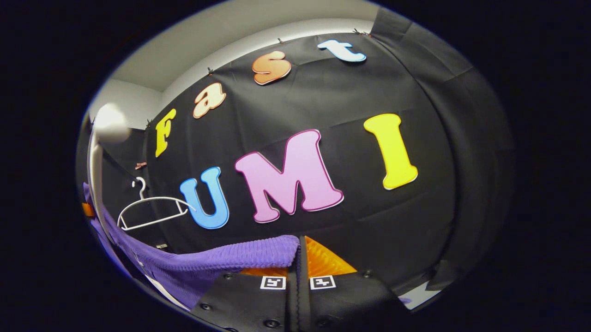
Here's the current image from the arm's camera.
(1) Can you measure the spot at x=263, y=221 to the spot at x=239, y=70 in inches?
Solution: Approximately 32.8 inches.
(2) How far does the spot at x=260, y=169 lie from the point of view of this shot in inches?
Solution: Approximately 20.0 inches.
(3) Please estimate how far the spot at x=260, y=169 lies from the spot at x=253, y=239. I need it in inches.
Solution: Approximately 12.2 inches.
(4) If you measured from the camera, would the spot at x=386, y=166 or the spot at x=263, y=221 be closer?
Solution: The spot at x=386, y=166.
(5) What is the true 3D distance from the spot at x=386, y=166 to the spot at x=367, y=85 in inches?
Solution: Approximately 14.8 inches.
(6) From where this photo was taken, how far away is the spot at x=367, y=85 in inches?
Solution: Approximately 18.2 inches.
